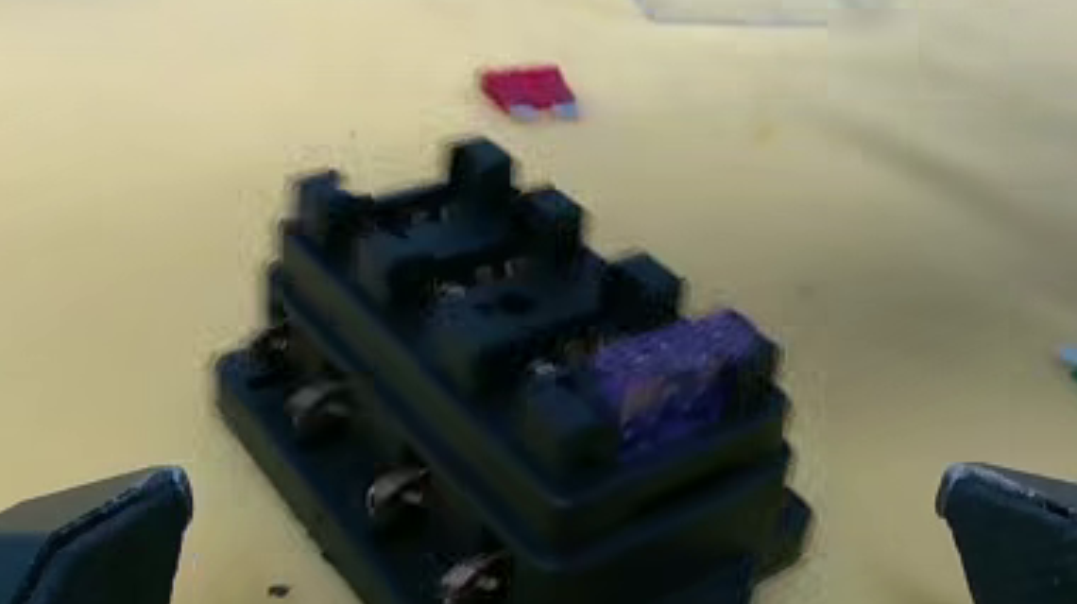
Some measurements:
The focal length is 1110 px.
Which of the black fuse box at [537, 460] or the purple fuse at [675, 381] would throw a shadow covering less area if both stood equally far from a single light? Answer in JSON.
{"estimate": "the purple fuse"}
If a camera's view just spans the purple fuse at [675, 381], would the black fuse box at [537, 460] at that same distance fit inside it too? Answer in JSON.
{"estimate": "no"}
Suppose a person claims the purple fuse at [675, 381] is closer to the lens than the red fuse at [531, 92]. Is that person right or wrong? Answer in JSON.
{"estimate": "right"}
